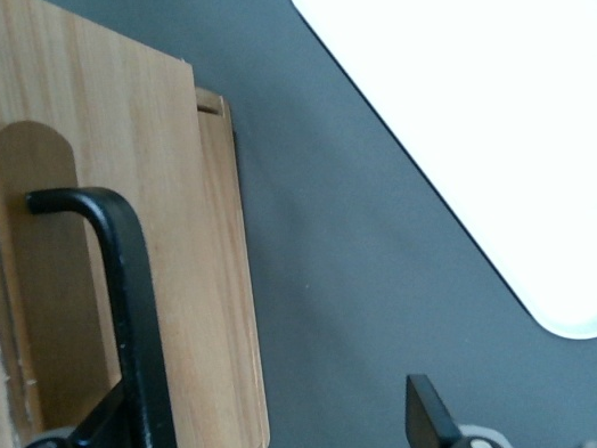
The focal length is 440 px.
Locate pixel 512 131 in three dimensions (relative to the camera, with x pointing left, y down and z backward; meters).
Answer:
(-0.162, -0.070, -0.332)

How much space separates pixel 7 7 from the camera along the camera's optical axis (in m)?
0.14

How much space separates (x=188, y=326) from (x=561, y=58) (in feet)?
1.03

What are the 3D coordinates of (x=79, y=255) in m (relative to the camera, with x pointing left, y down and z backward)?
(0.075, 0.011, -0.148)

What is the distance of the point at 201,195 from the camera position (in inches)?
8.97

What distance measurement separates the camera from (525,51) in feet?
1.06

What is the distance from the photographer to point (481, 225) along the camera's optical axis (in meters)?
0.35

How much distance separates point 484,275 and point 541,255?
0.04 metres

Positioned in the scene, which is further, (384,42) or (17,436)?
(384,42)

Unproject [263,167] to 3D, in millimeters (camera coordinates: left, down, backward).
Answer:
(32, -52, -406)

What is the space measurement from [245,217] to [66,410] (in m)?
0.29

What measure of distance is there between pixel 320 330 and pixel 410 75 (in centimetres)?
23.4

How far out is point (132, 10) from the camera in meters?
0.43

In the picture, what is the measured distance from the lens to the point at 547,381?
1.138 ft

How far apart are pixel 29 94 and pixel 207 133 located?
225mm

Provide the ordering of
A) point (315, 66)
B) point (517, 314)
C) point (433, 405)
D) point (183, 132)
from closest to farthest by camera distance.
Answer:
point (433, 405), point (183, 132), point (517, 314), point (315, 66)

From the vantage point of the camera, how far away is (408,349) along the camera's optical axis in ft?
1.25

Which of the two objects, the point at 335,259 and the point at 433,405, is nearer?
the point at 433,405

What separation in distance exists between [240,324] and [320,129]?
0.19 m

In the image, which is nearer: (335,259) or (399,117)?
(399,117)

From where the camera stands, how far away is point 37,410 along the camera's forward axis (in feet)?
0.42

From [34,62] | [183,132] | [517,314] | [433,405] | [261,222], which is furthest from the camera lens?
[261,222]

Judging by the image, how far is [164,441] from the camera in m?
0.12
